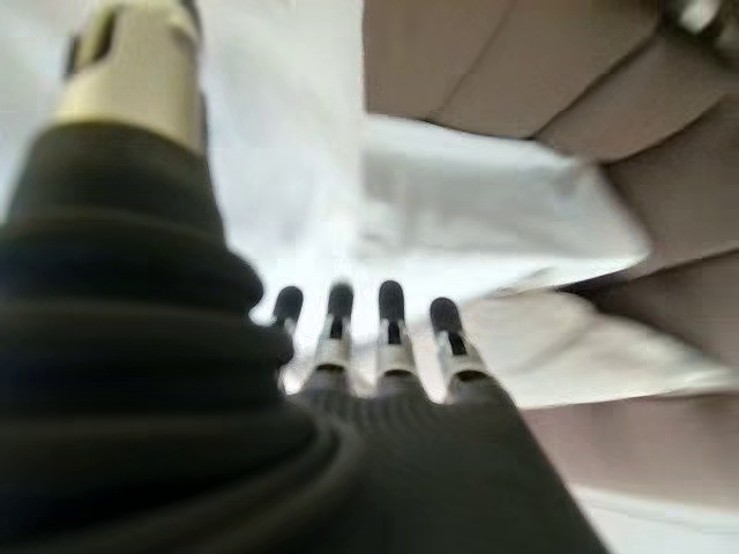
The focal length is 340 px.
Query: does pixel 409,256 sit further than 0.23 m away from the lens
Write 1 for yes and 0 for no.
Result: 1
